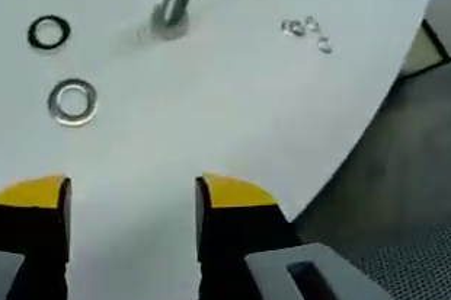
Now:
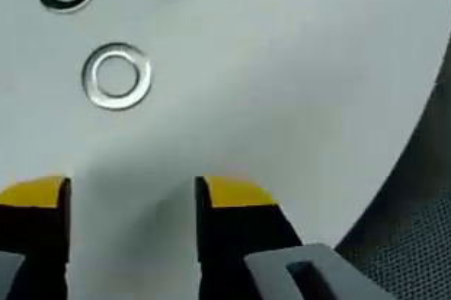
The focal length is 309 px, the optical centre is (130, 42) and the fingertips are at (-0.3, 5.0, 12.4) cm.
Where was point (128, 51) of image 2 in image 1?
[84, 87]
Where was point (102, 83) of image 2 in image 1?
[63, 107]
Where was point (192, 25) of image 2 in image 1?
[136, 75]
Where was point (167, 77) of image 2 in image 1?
[110, 108]
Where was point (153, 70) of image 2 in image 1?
[99, 102]
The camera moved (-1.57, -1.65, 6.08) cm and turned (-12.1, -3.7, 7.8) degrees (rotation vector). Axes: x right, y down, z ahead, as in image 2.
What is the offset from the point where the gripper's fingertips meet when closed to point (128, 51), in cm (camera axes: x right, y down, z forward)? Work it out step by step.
In image 1: (84, 87)
Lens distortion: small
With the camera's turn undone = (84, 87) rotated by (12.1, 3.7, -7.8) degrees = (107, 26)
Parallax in y = 26 − 51 = -25 px
Pixels from centre = 26 − 42 = -16 px
Depth = (focal length × move down − pixels from centre × move ahead) / parallax = (309 × (-1.65) − (-16) × 6.08) / (-25) = (-509.85 − (-97.28)) / (-25) = -412.57 / (-25) = 16.5 cm
Right of the camera = (x − centre x) × depth / focal length = (128 − 130) × 16.5 / 309 = -0.1 cm
Down from the camera = (y − centre y) × depth / focal length = (51 − 42) × 16.5 / 309 = 0.5 cm
Offset = (right, down, depth) − fingertips = (-0.1, 0.5, 16.5) − (-0.3, 5.0, 12.4) = (0.2, -4.5, 4.1) cm
If I closed now, would that point be between the fingertips? no
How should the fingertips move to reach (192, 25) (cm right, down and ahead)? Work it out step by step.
In image 1: (136, 75)
Lens distortion: small
With the camera's turn undone = (136, 75) rotated by (12.1, 3.7, -7.8) degrees = (156, 7)
Parallax in x = 156 − 192 = -36 px
Pixels from centre = 156 − 130 = 26 px
Depth = (focal length × move right − pixels from centre × move ahead) / parallax = (309 × (-1.57) − 26 × 6.08) / (-36) = (-485.13 − 158.08) / (-36) = -643.21 / (-36) = 17.9 cm
Right of the camera = (x − centre x) × depth / focal length = (192 − 130) × 17.9 / 309 = 3.6 cm
Down from the camera = (y − centre y) × depth / focal length = (25 − 42) × 17.9 / 309 = -1.0 cm
Offset = (right, down, depth) − fingertips = (3.6, -1.0, 17.9) − (-0.3, 5.0, 12.4) = (3.9, -6.0, 5.5) cm
If I closed now, would that point be between the fingertips? no
